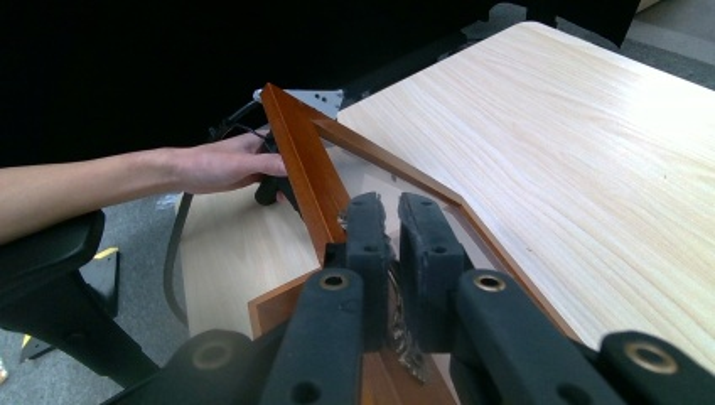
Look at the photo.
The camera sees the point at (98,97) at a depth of 87.1 cm.
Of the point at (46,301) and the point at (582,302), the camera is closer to the point at (582,302).
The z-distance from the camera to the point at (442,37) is 127.7 cm.
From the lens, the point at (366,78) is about 121.2 cm away.
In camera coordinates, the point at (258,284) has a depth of 38.2 cm.
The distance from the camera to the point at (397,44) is 120.0 cm.
